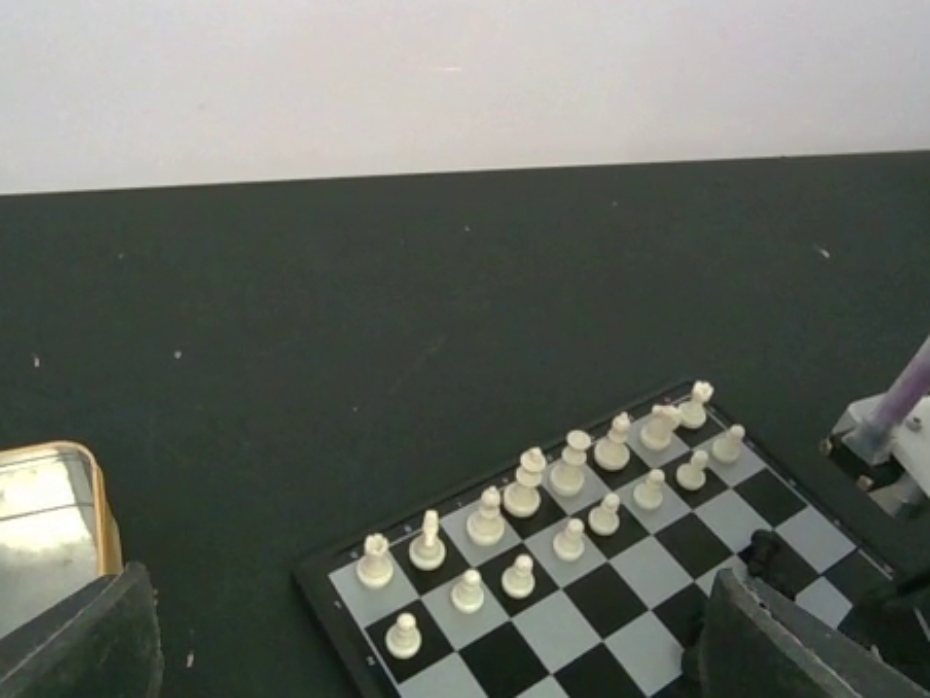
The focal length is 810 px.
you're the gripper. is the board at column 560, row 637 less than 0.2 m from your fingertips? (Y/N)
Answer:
N
